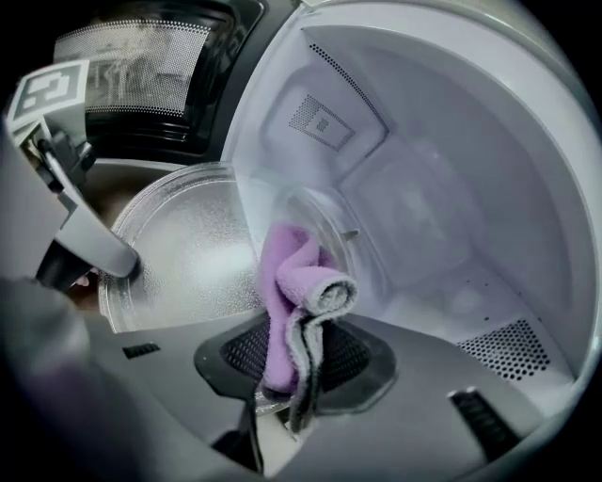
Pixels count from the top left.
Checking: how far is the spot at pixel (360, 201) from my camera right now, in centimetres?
32

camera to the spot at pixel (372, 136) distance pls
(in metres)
0.24

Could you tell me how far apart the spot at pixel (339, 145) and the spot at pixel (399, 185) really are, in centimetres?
15

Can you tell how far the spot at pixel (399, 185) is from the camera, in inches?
10

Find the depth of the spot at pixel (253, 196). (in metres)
0.17

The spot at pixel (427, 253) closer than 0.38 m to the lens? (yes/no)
Yes.

